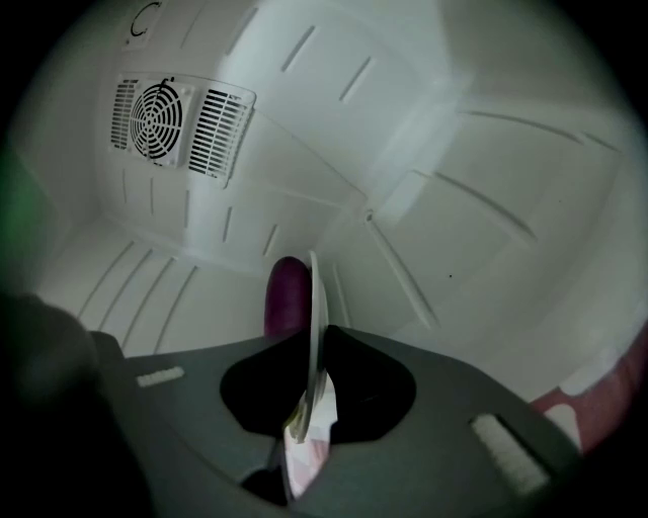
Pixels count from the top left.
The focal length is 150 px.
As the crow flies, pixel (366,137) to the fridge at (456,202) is 0.113 m.
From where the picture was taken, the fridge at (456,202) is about 0.080 m away.
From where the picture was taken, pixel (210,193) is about 0.155 m away.
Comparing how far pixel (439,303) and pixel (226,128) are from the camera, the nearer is pixel (439,303).
